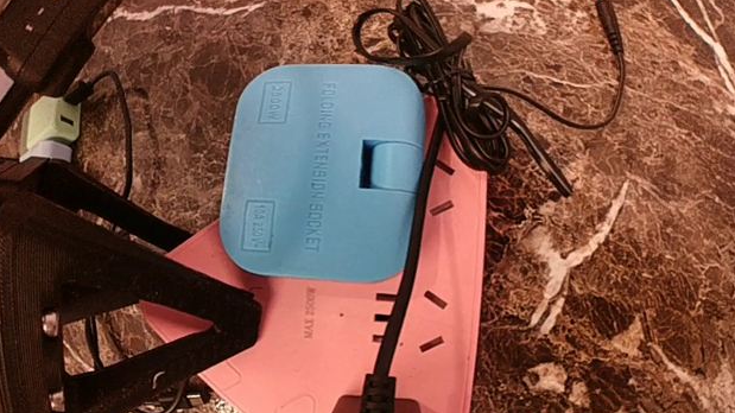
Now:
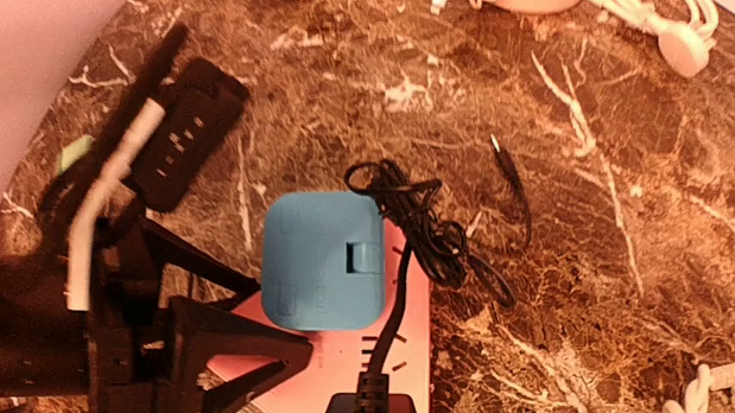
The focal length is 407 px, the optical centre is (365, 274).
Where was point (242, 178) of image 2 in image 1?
hidden
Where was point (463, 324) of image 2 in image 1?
[608, 343]
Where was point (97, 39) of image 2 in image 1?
out of view
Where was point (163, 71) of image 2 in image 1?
moved
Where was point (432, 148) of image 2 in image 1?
[554, 86]
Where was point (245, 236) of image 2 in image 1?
hidden
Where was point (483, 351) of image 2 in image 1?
[631, 381]
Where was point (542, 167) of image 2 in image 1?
[694, 125]
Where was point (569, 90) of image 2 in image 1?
[709, 29]
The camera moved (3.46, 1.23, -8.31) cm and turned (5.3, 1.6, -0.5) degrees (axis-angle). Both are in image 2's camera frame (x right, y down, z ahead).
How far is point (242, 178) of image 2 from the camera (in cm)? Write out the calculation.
Match in image 1: hidden, so can't triangulate
Depth by eye ≈ 26.5 cm
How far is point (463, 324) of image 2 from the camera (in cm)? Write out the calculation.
Match in image 1: (608, 343)
Lens distortion: too large to triangulate
Depth by eye ≈ 21.7 cm
